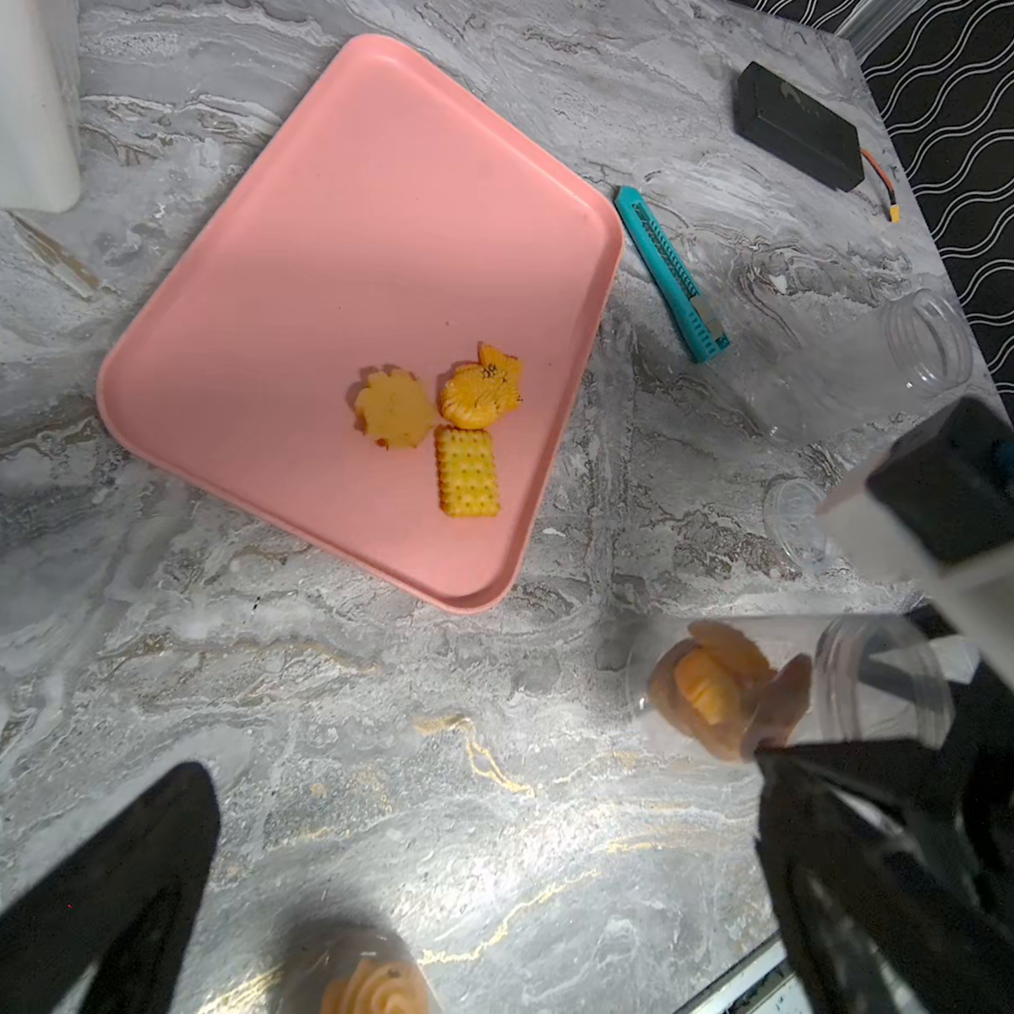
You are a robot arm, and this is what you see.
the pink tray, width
224 millimeters
